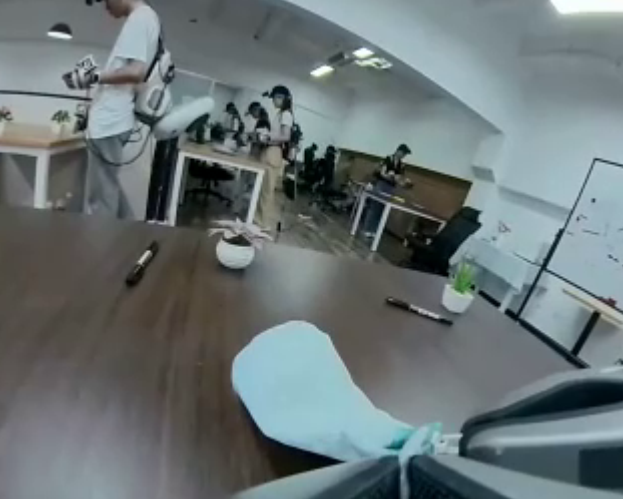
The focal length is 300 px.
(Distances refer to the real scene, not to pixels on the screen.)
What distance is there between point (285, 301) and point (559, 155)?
About 3.39m apart.
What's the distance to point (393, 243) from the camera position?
Roughly 4.34m.
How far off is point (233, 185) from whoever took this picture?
I'd say 4.16m.
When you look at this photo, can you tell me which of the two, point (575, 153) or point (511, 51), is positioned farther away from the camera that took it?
Point (511, 51) lies farther out.
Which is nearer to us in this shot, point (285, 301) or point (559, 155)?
Going with point (285, 301).
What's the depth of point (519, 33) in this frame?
That's 2.69m.
